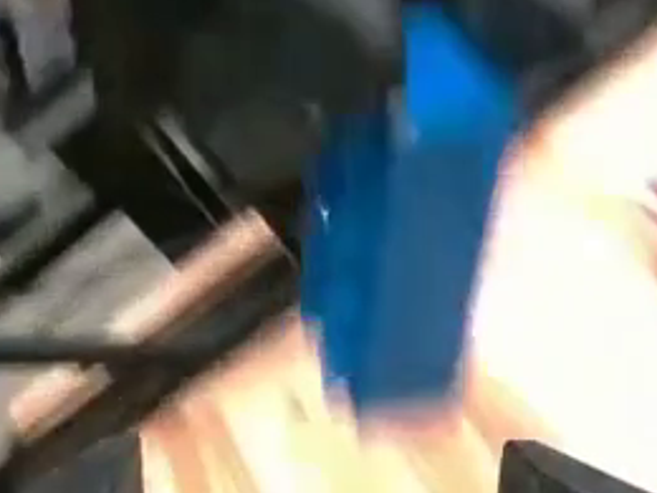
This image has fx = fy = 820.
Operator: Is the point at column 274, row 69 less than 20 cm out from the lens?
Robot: yes
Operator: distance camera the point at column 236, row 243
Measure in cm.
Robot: Maybe 78.2 cm.
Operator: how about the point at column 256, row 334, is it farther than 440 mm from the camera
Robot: yes
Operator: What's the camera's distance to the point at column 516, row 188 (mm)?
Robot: Close to 623 mm.
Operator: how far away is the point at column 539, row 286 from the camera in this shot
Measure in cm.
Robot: The depth is 53.5 cm.
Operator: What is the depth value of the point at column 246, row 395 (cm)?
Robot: The camera is 61.8 cm from the point at column 246, row 395.
